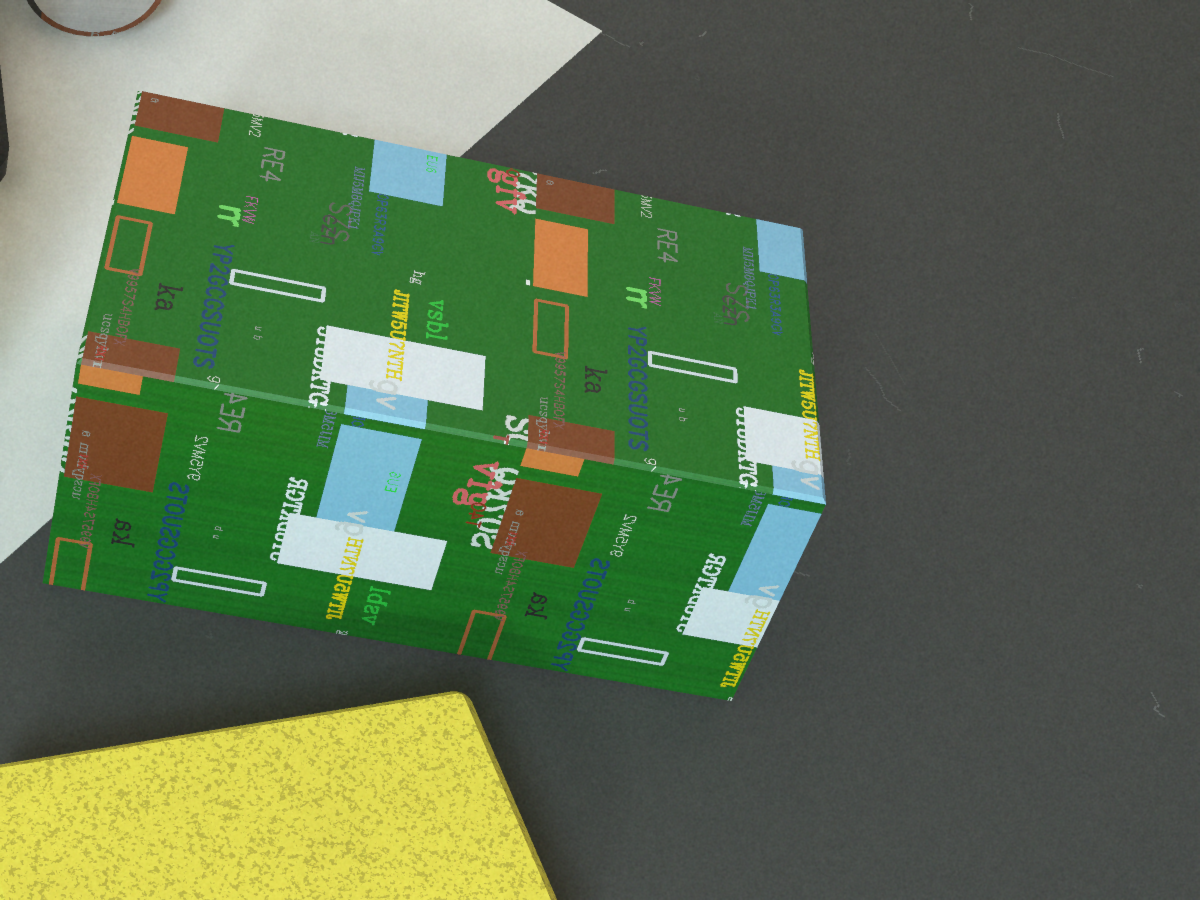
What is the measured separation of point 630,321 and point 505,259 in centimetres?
2.6

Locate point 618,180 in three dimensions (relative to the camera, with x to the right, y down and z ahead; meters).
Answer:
(0.004, -0.064, 0.579)

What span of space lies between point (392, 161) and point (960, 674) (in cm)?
15.5

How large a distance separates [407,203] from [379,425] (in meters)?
0.058

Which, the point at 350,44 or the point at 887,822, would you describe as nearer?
the point at 887,822

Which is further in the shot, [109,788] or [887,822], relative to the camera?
[887,822]

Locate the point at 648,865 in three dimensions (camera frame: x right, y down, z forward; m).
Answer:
(0.009, 0.076, 0.443)

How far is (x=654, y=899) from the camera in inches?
17.23

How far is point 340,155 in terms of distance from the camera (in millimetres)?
465

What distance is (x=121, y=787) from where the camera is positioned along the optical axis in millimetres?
386

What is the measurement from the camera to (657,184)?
1.910ft

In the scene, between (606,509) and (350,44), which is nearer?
(606,509)

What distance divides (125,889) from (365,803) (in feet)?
0.140

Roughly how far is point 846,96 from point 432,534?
0.774ft

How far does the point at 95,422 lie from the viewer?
0.420m

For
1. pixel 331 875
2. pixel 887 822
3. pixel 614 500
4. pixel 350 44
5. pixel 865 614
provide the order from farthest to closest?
pixel 350 44 → pixel 865 614 → pixel 887 822 → pixel 614 500 → pixel 331 875

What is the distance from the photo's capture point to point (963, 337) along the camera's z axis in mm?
572

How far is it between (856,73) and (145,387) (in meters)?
0.280

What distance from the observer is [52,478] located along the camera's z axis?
46.9 cm

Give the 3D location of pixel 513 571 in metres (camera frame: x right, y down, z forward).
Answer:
(-0.016, 0.022, 0.447)

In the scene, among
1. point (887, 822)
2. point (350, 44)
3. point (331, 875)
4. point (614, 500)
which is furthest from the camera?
point (350, 44)

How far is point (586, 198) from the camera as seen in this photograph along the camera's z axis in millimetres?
475

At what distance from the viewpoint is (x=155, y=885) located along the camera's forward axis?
1.230 feet
